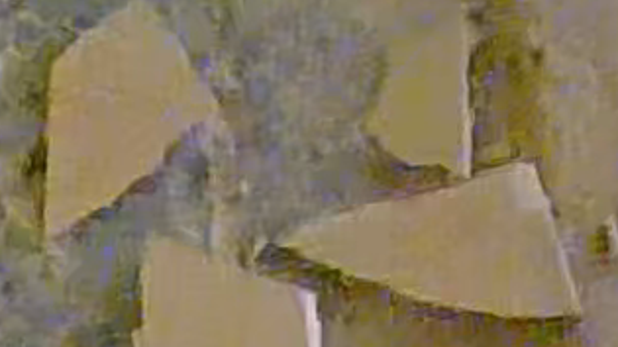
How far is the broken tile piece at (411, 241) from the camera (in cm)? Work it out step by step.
Endpoints: (277, 245), (538, 172)
Physical size ~ 11.7 cm
Size in pixels = sqrt((538 - 277)**2 + (245 - 172)**2) = 271 px
Focal length ~ 1340 px
Distance from the camera = focal length * physical size / size in pixels = 1340 * 11.7 / 271 = 57.9 cm
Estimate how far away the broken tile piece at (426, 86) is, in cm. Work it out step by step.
Endpoints: (453, 13), (451, 178)
Physical size ~ 7.6 cm
Size in pixels = sqrt((453 - 451)**2 + (178 - 13)**2) = 165 px
Distance from the camera = focal length * physical size / size in pixels = 1340 * 7.6 / 165 = 61.7 cm
